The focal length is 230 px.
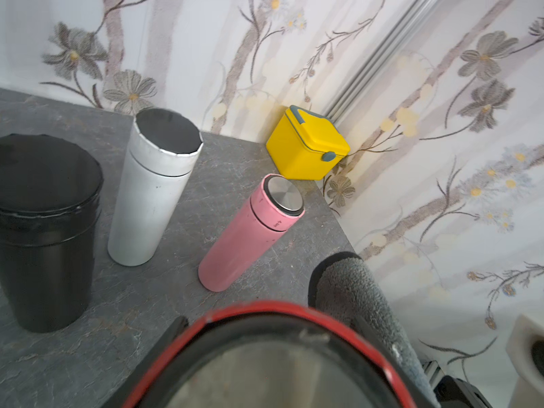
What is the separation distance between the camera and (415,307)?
65.0 cm

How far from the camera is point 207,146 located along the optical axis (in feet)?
1.953

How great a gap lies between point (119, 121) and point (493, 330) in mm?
947

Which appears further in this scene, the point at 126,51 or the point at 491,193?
the point at 491,193

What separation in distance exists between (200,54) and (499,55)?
677 mm

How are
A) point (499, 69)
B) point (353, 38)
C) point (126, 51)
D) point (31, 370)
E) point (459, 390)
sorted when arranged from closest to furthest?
1. point (459, 390)
2. point (31, 370)
3. point (126, 51)
4. point (499, 69)
5. point (353, 38)

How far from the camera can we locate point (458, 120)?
57.0 centimetres

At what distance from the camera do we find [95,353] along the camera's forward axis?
26.6 centimetres

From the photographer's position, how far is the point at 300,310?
7.0cm

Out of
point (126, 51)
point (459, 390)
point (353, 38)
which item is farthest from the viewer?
point (353, 38)

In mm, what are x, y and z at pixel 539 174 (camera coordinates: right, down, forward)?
(559, -59, 474)

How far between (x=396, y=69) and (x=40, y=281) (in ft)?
2.825

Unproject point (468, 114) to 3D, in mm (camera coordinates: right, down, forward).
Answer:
(483, -206, 556)

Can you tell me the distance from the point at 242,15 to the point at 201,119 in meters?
0.252

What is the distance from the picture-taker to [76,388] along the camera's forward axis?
243mm

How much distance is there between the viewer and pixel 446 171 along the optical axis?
592mm

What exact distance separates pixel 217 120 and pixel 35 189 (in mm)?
565

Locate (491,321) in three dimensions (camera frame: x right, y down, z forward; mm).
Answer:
(515, 258, 534)

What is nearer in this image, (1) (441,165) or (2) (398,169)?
(1) (441,165)

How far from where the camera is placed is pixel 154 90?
0.521m

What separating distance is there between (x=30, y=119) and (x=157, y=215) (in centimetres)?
32.5

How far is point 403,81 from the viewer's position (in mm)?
665
